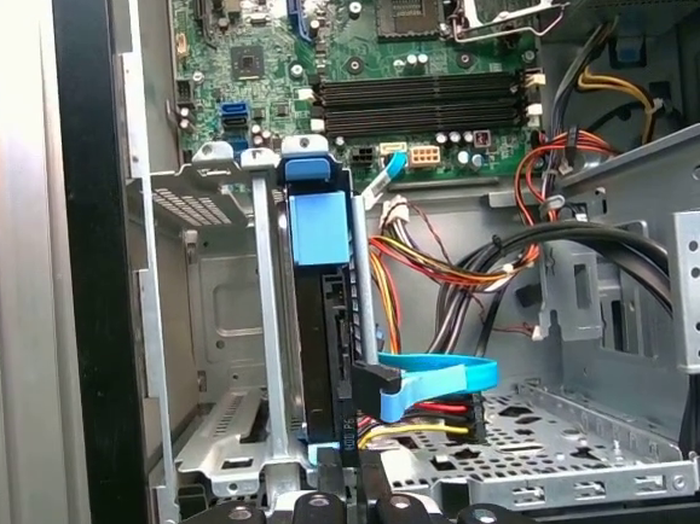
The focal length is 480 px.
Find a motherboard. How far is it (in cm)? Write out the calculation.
Pixel: (359, 67)
Opposite edges: (178, 87), (524, 87)
Size in pixels = 524 - 178 = 346 px
True size: about 22.7 cm
Distance = focal length * true size / size in pixels = 480 * 22.7 / 346 = 31.5 cm
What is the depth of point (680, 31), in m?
0.331
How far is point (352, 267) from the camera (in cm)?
18.5
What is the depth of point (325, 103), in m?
0.315
